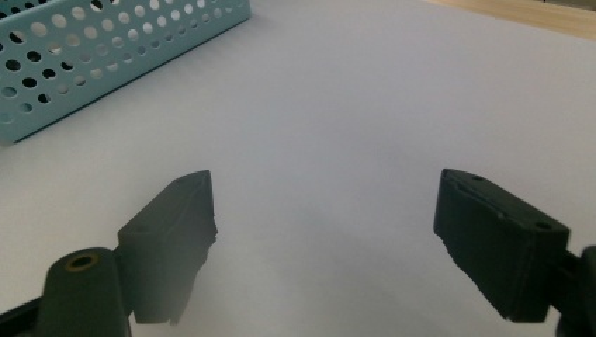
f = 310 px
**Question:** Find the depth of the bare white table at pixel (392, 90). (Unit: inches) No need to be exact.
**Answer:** 10in

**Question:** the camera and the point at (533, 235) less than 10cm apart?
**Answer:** yes

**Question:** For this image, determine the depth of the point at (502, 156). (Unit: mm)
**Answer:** 190mm

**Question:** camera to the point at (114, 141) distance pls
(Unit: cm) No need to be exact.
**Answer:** 25cm

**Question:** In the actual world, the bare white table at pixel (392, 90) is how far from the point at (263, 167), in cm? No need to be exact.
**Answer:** 12cm

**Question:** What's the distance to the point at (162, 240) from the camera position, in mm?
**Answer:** 64mm

